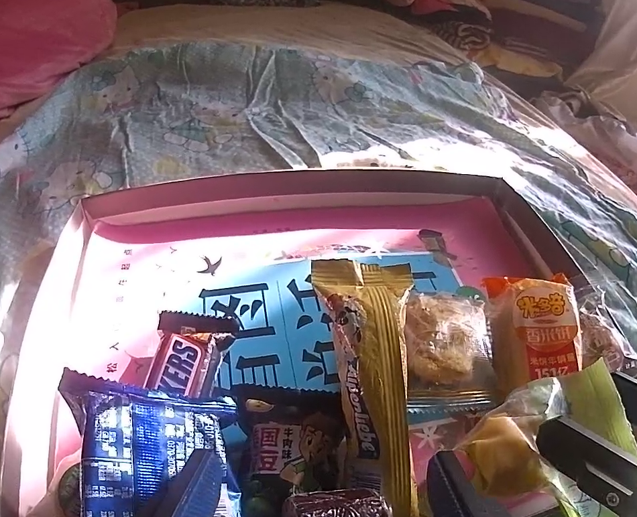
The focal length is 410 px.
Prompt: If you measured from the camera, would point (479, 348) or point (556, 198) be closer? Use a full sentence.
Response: Of point (479, 348) and point (556, 198), the one in front from the camera's view is point (479, 348).

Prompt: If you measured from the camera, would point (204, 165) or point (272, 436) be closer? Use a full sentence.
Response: Of point (204, 165) and point (272, 436), the one in front from the camera's view is point (272, 436).

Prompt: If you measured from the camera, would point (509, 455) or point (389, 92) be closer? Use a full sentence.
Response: Of point (509, 455) and point (389, 92), the one in front from the camera's view is point (509, 455).

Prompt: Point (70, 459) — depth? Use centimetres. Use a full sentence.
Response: In camera coordinates, point (70, 459) has a depth of 14.1 centimetres.

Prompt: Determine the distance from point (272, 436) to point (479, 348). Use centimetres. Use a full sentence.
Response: From point (272, 436) to point (479, 348) it is 9.7 centimetres.

